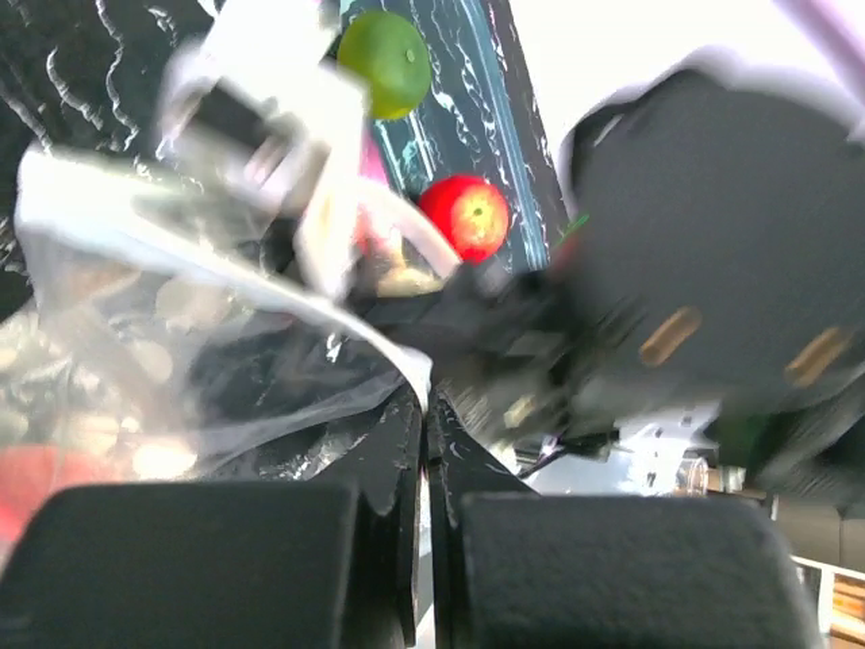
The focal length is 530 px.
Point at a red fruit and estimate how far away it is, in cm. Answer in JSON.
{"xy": [466, 208], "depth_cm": 42.8}
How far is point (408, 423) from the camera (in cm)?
11.3
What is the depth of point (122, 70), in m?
0.29
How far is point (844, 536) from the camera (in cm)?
370.3
